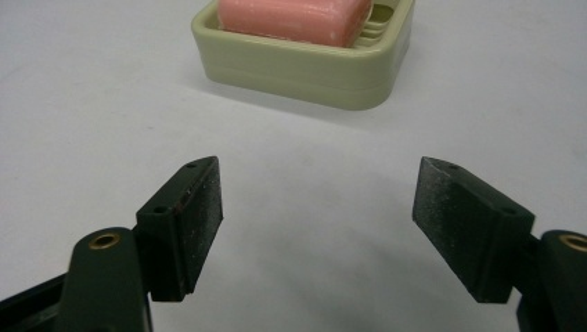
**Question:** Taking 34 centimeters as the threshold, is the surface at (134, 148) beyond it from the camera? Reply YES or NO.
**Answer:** NO

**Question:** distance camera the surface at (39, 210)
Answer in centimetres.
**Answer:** 14.9 centimeters

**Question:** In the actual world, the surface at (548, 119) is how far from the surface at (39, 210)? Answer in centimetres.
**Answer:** 25.5 centimeters

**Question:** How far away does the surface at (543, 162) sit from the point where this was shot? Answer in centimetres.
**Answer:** 13.2 centimeters

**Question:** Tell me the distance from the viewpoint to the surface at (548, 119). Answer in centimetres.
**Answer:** 14.5 centimeters

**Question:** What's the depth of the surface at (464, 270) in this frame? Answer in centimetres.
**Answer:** 7.6 centimeters

